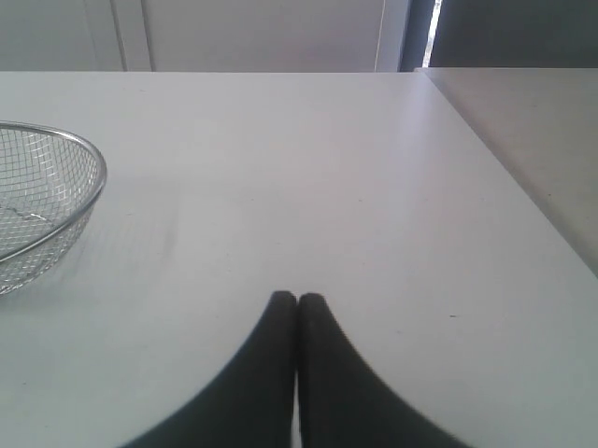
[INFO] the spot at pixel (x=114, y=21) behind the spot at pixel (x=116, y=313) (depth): 48 cm
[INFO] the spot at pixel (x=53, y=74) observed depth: 69 cm
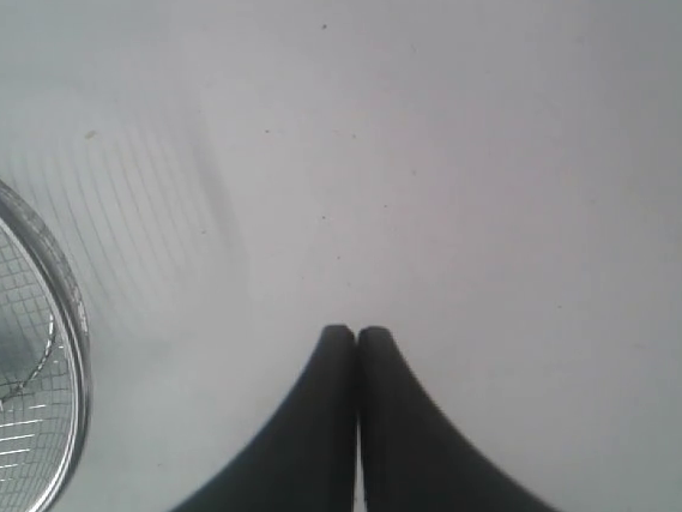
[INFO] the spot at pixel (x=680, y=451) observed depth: 26 cm
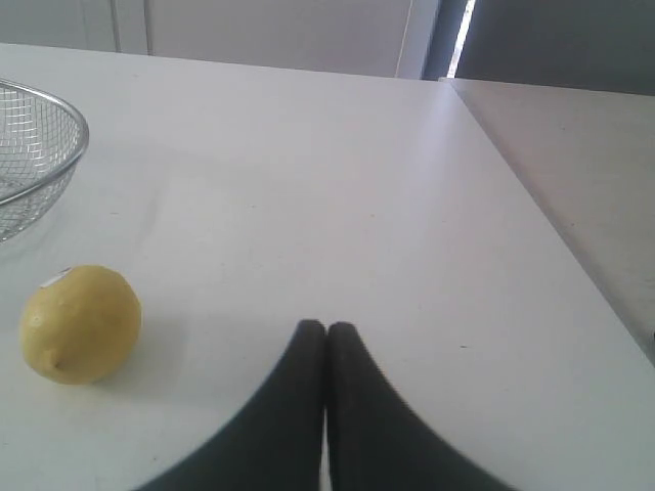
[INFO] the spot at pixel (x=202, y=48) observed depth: 86 cm
